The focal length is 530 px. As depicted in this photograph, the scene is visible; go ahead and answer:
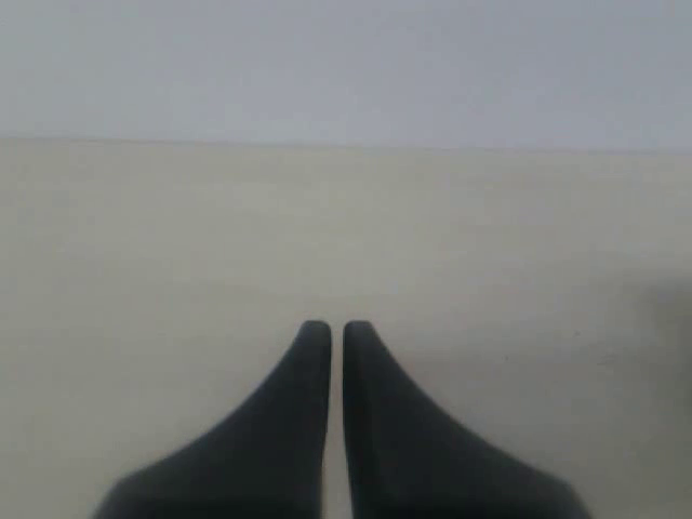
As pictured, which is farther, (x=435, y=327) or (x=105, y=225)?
(x=105, y=225)

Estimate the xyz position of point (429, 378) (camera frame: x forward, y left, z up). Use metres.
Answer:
(0.362, -0.058, -0.097)

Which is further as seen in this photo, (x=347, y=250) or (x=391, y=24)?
(x=391, y=24)

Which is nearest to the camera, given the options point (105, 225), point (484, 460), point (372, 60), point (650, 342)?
point (484, 460)

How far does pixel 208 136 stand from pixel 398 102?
240mm

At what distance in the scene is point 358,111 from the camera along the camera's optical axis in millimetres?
639

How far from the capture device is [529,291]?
17.38 inches

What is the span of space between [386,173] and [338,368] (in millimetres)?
532

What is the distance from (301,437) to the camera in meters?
0.07

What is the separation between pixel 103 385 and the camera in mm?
355

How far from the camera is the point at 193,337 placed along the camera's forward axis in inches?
15.43

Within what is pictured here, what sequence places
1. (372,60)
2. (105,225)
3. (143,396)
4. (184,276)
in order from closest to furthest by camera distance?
(143,396) < (184,276) < (105,225) < (372,60)

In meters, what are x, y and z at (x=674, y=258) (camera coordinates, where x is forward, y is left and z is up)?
(0.483, -0.296, -0.021)

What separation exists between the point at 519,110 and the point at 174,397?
0.49 metres

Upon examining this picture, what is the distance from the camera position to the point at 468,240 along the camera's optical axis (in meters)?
0.50

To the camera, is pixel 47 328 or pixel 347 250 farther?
pixel 347 250

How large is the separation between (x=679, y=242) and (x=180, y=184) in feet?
1.66

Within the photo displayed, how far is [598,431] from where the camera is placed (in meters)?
0.33

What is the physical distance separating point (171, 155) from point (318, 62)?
212 mm

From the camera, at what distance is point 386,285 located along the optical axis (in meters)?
0.45

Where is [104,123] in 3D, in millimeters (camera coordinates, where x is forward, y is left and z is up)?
(664, 296, 138)

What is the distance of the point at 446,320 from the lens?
41.0 cm

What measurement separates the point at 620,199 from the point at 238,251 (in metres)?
0.41
